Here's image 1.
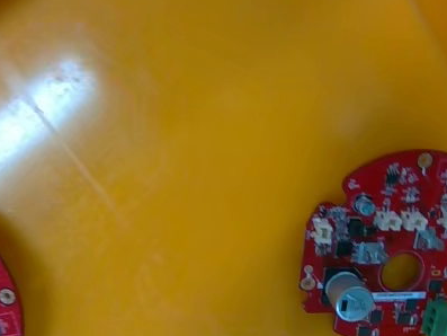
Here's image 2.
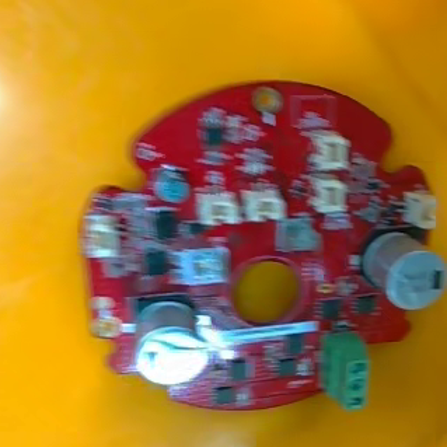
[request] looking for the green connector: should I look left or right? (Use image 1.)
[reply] Right.
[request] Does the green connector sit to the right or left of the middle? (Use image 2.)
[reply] Right.
